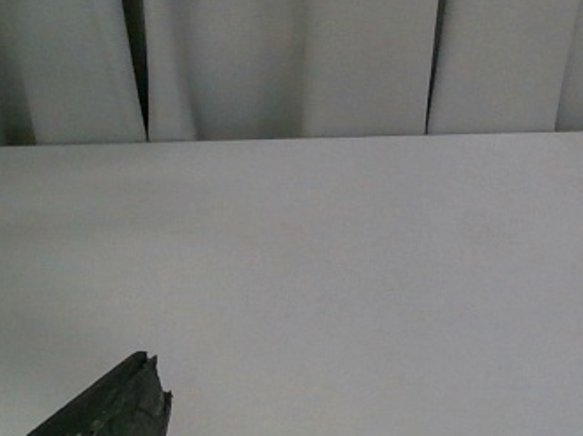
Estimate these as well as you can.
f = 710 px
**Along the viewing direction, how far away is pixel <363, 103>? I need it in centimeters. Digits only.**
54.5

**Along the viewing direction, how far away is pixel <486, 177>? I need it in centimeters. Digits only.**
51.3

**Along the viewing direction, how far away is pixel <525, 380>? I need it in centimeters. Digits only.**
34.1

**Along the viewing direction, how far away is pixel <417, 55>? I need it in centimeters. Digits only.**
51.5

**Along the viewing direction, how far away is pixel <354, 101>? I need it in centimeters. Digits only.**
54.4

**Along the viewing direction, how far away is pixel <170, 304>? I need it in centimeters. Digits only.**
40.6

